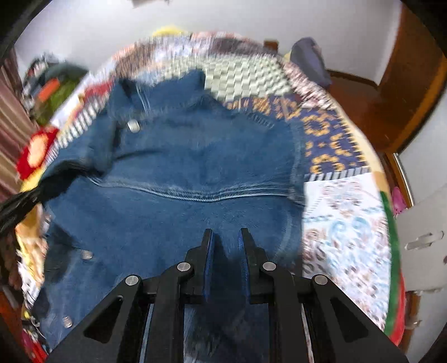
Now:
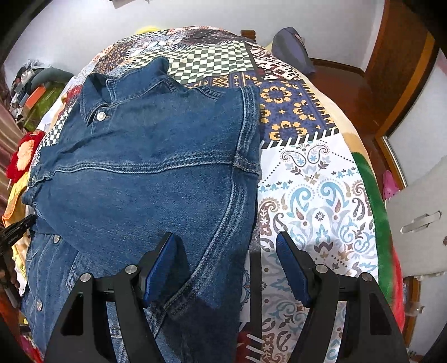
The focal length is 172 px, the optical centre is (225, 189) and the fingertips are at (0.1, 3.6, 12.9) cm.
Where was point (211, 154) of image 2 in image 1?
[269, 186]
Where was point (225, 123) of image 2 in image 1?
[280, 157]
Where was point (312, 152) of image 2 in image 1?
[348, 189]
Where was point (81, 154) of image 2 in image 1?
[116, 169]
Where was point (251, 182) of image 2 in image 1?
[299, 214]
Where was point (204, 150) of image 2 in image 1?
[263, 182]
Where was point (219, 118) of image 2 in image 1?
[272, 150]
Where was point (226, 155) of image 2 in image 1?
[283, 187]
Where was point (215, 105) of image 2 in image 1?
[266, 135]
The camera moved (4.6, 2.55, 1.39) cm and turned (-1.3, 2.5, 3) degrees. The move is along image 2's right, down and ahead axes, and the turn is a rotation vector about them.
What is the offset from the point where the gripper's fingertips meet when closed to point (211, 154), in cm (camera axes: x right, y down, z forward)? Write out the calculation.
Same point in image 1: (269, 186)
Lens distortion: small
With the camera's turn undone = (269, 186) rotated by (1.3, -2.5, -3) degrees = (261, 180)
Parallax in x = 261 - 211 = 50 px
Pixels from centre = 261 - 225 = 36 px
Depth = (focal length * move right - pixels from centre * move ahead) / parallax = (172 * 4.6 - 36 * 1.39) / 50 = (791.2 - 50.04) / 50 = 741.16 / 50 = 14.8 cm
Right of the camera = (x - centre x) * depth / focal length = (211 - 225) * 14.8 / 172 = -1.2 cm
Down from the camera = (y - centre y) * depth / focal length = (154 - 189) * 14.8 / 172 = -3.0 cm
From the fingertips = (right, down, depth) - fingertips = (-1.2, -3.0, 14.8) - (0.1, 3.6, 12.9) = (-1.3, -6.6, 1.9) cm
Between the fingers? no
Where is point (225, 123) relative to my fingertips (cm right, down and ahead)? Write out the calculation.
Same point in image 1: (280, 157)
Lens distortion: small
With the camera's turn undone = (280, 157) rotated by (1.3, -2.5, -3) degrees = (270, 151)
Parallax in x = 270 - 225 = 45 px
Pixels from centre = 270 - 225 = 45 px
Depth = (focal length * move right - pixels from centre * move ahead) / parallax = (172 * 4.6 - 45 * 1.39) / 45 = (791.2 - 62.55) / 45 = 728.65 / 45 = 16.2 cm
Right of the camera: about 0.0 cm
Down from the camera: about -6.5 cm
From the fingertips = (right, down, depth) - fingertips = (0.0, -6.5, 16.2) - (0.1, 3.6, 12.9) = (-0.1, -10.1, 3.3) cm
Between the fingers? no
